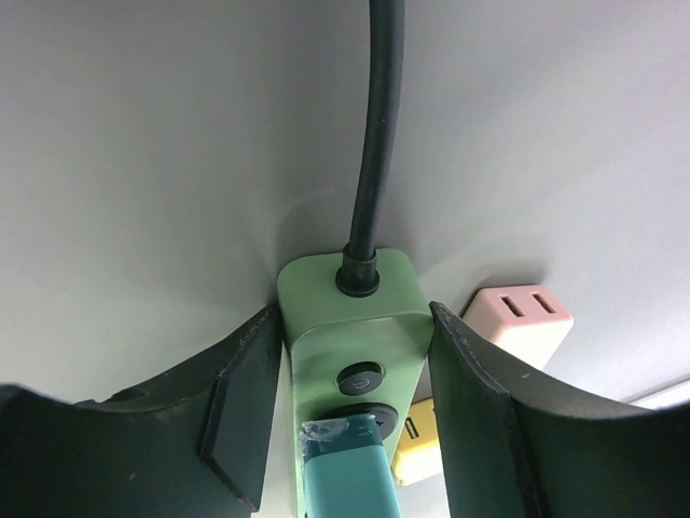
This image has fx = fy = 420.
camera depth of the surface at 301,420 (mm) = 142
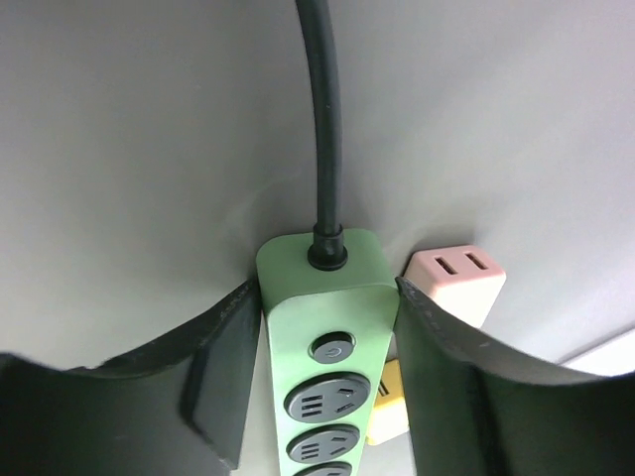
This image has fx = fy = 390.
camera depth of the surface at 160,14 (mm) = 85
